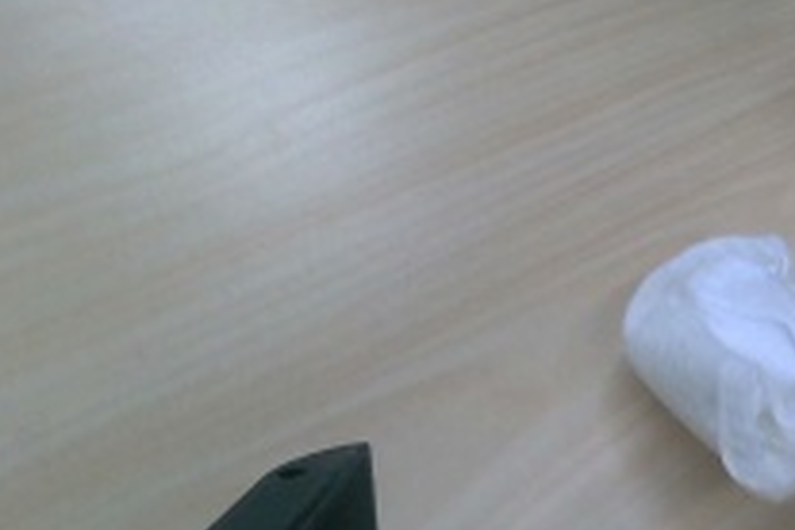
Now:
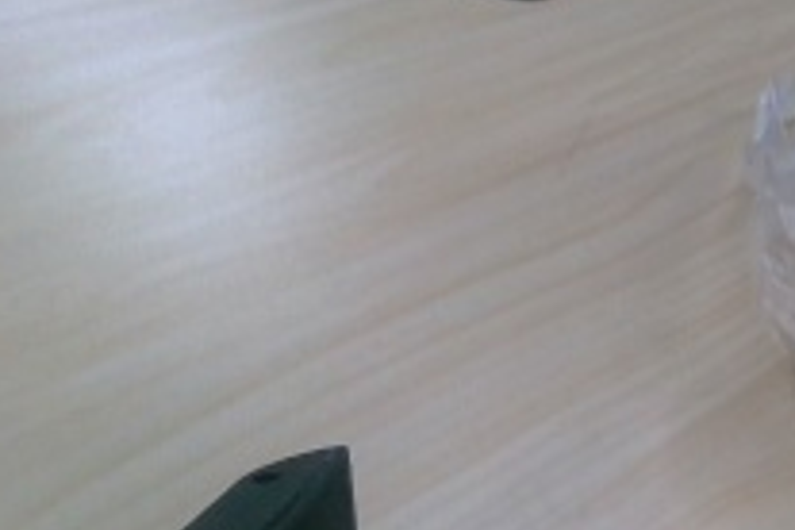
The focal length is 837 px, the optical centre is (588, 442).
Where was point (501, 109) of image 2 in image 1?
out of view
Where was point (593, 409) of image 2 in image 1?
[692, 80]
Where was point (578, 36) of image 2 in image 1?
out of view
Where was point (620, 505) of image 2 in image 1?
[717, 143]
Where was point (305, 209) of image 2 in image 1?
out of view
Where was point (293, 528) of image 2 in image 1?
on the gripper
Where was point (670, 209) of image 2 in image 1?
out of view
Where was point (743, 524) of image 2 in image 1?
out of view
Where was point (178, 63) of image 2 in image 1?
out of view
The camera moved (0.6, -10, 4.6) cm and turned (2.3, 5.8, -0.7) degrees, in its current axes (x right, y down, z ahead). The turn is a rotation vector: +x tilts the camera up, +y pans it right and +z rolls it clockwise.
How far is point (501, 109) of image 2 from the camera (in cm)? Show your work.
Same point in image 1: out of view, so can't triangulate
Depth ≈ 31.3 cm
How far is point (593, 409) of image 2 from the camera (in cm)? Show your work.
Same point in image 1: (692, 80)
Lens distortion: small
Without the rotation = (692, 80) rotated by (-2.3, -5.8, 0.7) degrees = (610, 123)
Disparity in y = 123 - 409 = -286 px
Pixels from centre = 123 - 442 = -319 px
Depth = (focal length * move down - pixels from centre * move ahead) / disparity = (837 * (-10) - (-319) * 4.6) / (-286) = (-8370 - (-1467.4)) / (-286) = -6902.6 / (-286) = 24.1 cm
